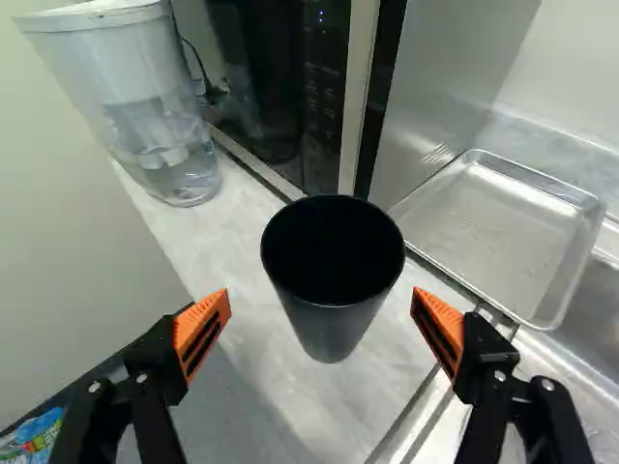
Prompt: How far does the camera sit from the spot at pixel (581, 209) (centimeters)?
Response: Approx. 37.4 cm.

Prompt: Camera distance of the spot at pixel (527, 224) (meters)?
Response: Approx. 0.361 m.

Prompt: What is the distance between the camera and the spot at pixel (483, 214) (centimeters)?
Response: Approx. 37.9 cm.

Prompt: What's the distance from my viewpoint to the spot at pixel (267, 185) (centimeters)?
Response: Approx. 43.0 cm.

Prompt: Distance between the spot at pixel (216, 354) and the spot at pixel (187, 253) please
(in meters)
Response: Approx. 0.837 m.

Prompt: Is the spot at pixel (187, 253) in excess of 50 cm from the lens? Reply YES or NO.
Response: NO.

